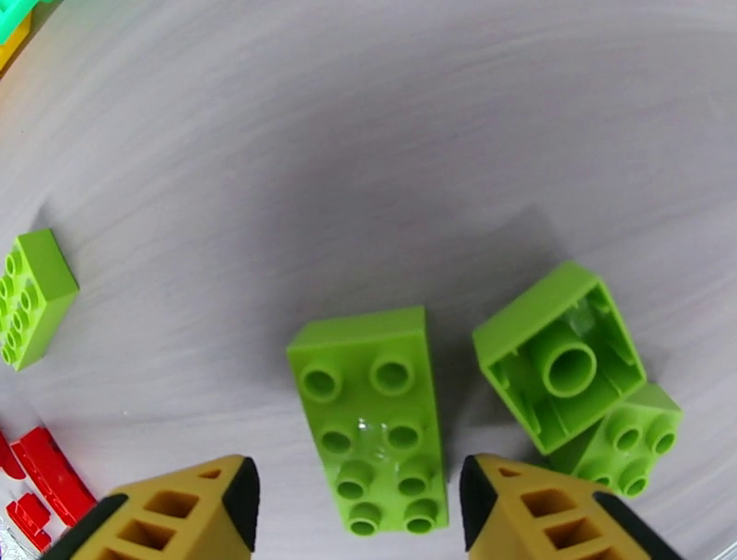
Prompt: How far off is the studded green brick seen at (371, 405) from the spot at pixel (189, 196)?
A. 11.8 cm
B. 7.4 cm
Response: B.

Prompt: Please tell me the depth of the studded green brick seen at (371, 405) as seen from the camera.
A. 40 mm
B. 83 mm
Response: B.

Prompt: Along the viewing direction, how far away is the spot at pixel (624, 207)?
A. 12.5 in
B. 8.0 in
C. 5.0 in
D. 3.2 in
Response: D.

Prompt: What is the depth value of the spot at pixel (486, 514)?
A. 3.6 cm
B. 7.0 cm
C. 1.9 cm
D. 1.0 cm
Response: B.

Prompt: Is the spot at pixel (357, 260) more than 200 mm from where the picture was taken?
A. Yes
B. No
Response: B.

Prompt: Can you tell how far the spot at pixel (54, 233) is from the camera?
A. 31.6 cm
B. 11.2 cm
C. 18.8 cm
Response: B.

